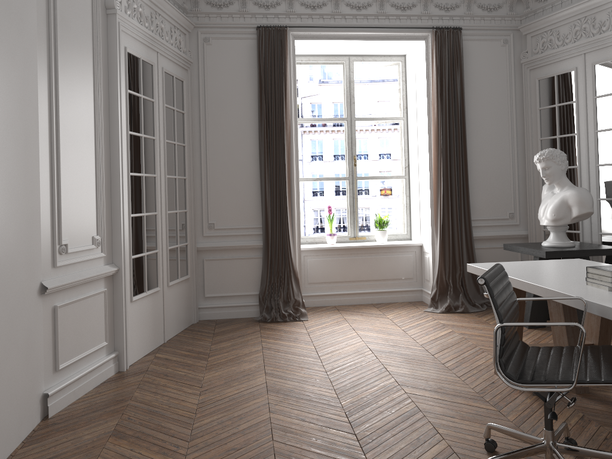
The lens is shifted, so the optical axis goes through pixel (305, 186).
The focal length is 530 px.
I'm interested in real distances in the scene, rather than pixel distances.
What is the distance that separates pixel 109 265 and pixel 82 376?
2.61ft

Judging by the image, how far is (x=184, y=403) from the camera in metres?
3.35

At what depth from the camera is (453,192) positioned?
230 inches

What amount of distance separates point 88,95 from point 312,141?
5870 millimetres

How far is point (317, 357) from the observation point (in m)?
4.20

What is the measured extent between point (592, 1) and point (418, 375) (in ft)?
13.0

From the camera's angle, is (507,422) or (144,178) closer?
(507,422)

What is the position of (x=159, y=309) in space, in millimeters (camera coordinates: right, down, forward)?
(-1297, 1094, 4690)

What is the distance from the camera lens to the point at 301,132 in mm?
9364

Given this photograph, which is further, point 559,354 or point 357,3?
point 357,3

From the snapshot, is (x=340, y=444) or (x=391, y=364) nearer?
(x=340, y=444)

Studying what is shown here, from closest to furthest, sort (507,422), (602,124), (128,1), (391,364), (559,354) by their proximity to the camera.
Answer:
1. (559,354)
2. (507,422)
3. (391,364)
4. (128,1)
5. (602,124)

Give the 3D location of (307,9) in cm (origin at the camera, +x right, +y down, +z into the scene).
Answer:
(2, -195, 581)

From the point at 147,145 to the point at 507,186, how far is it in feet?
13.1

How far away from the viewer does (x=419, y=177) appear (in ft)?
20.6

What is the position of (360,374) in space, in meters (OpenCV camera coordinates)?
(0.39, 1.35, 3.78)

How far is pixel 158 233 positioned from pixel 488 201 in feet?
12.0

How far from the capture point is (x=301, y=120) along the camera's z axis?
6.47m

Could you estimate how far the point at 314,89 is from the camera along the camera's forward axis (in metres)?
9.43

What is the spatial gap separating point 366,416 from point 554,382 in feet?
4.20

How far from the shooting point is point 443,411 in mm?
3107

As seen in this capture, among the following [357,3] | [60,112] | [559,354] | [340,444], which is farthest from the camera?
[357,3]

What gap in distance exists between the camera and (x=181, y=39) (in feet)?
17.4
